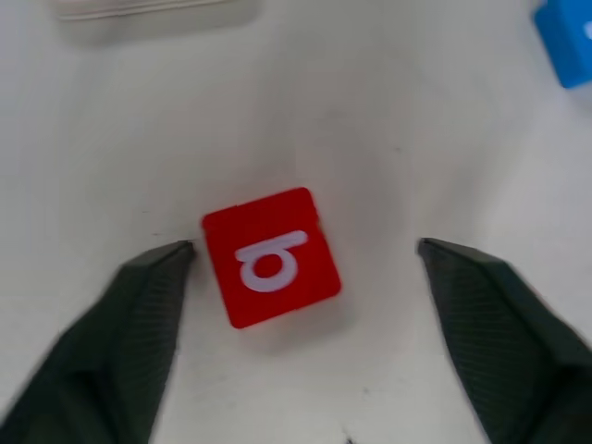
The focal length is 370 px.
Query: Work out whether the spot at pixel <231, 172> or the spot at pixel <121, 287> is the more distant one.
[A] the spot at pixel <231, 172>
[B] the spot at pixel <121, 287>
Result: A
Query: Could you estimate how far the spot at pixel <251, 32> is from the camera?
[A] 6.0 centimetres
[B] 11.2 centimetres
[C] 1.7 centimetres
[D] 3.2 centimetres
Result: B
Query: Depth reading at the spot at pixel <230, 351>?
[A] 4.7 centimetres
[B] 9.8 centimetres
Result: B
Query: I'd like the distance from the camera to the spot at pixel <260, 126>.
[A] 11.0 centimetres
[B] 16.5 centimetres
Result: A
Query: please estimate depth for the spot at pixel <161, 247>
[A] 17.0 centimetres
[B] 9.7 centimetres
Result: B
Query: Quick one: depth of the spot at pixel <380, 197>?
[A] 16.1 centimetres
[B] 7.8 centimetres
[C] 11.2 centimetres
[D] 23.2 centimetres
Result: C
